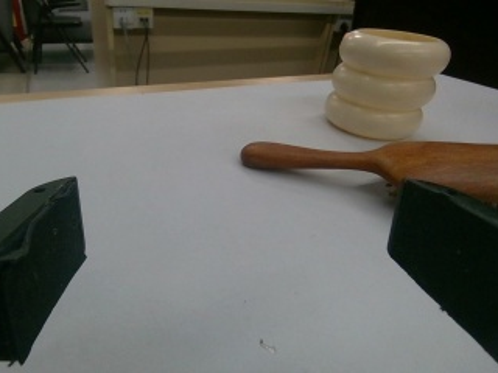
Set the gripper width for the cream holder at (x=383, y=81): how wide is it?
I'd say 3.9 inches.

Determine whether the wooden brush at (x=483, y=170) or the cream holder at (x=383, y=81) is closer to the camera.
The wooden brush is closer.

